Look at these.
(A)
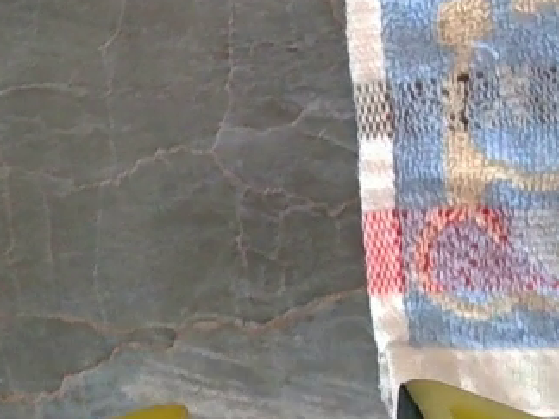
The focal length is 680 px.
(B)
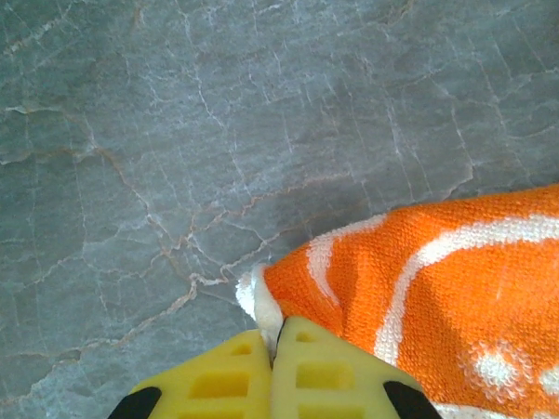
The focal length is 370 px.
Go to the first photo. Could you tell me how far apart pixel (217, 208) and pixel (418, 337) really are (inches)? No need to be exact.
That's roughly 2 inches.
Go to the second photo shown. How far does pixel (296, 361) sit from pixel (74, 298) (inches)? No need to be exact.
Just about 4 inches.
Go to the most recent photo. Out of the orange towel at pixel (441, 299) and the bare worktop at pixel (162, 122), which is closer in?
I'd say the orange towel.
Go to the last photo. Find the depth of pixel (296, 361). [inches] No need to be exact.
Looks like 3 inches.
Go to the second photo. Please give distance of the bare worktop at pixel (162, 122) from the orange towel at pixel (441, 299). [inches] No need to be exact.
About 5 inches.
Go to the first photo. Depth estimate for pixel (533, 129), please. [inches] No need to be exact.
Roughly 5 inches.
